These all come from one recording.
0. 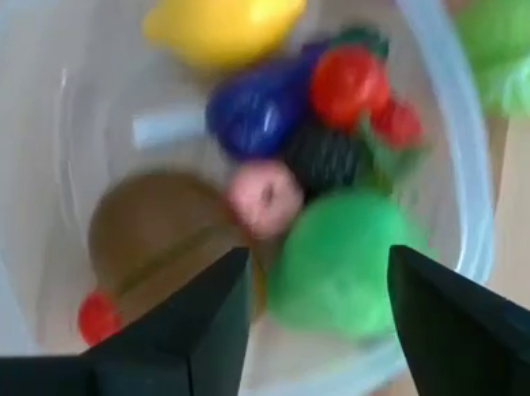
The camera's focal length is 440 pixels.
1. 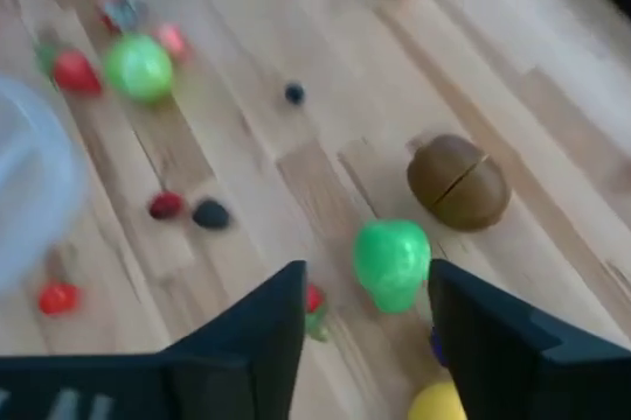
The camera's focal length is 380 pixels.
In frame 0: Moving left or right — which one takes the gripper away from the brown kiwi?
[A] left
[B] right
[B] right
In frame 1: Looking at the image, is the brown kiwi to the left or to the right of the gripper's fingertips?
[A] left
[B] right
[B] right
